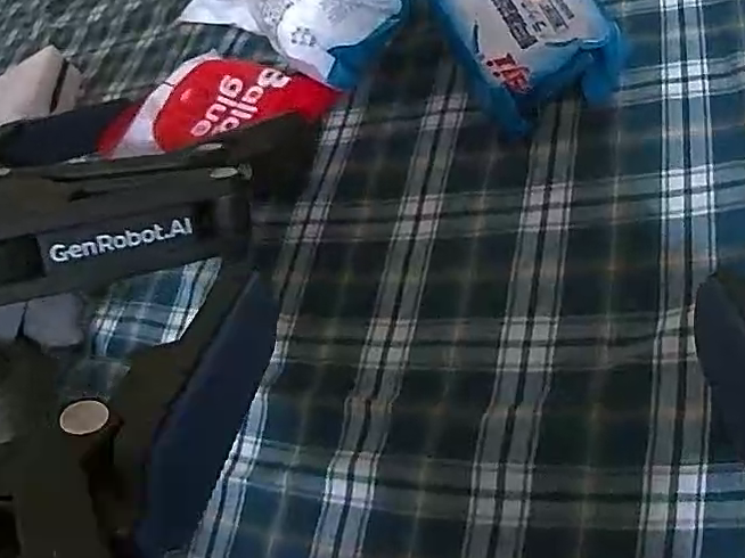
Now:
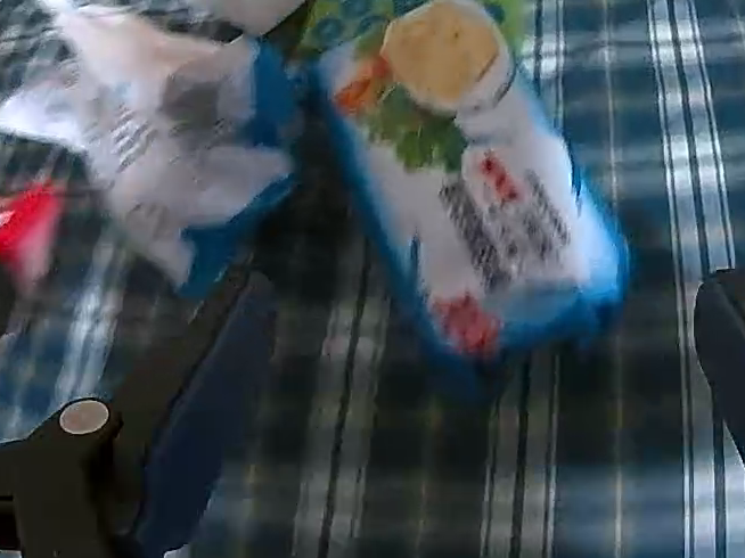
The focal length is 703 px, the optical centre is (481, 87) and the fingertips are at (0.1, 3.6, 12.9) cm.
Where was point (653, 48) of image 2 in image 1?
out of view
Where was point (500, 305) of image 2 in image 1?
[529, 57]
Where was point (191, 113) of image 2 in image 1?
out of view
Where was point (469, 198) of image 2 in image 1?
[508, 0]
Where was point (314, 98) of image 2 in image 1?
out of view
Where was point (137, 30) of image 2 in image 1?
out of view
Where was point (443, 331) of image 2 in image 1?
[493, 78]
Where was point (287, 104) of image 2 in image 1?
out of view
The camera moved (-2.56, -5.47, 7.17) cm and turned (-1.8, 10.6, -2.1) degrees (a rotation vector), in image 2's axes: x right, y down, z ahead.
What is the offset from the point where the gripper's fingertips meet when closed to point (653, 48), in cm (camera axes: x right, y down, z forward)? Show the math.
Match in image 1: out of view, so can't triangulate
Depth: about 18.5 cm
Right of the camera = (x - centre x) * depth / focal length = (653 - 481) * 18.5 / 703 = 4.5 cm
Down from the camera = (y - centre y) * depth / focal length = (48 - 87) * 18.5 / 703 = -1.0 cm
From the fingertips = (right, down, depth) - fingertips = (4.5, -1.0, 18.5) - (0.1, 3.6, 12.9) = (4.4, -4.6, 5.6) cm
Between the fingers? no
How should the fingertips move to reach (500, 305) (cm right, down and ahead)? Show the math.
Match in image 1: (529, 57)
Lens distortion: small
Corrected for the turn = (529, 57) rotated by (1.8, -10.6, 2.1) degrees = (400, 34)
Disparity in y = 34 - 305 = -271 px
Pixels from centre = 34 - 87 = -53 px
Depth = (focal length * move down - pixels from centre * move ahead) / disparity = (703 * (-5.47) - (-53) * 7.17) / (-271) = (-3845.41 - (-380.01)) / (-271) = -3465.4 / (-271) = 12.8 cm
Right of the camera = (x - centre x) * depth / focal length = (500 - 481) * 12.8 / 703 = 0.3 cm
Down from the camera = (y - centre y) * depth / focal length = (305 - 87) * 12.8 / 703 = 4.0 cm
From the fingertips = (right, down, depth) - fingertips = (0.3, 4.0, 12.8) - (0.1, 3.6, 12.9) = (0.2, 0.4, -0.1) cm
Between the fingers? yes
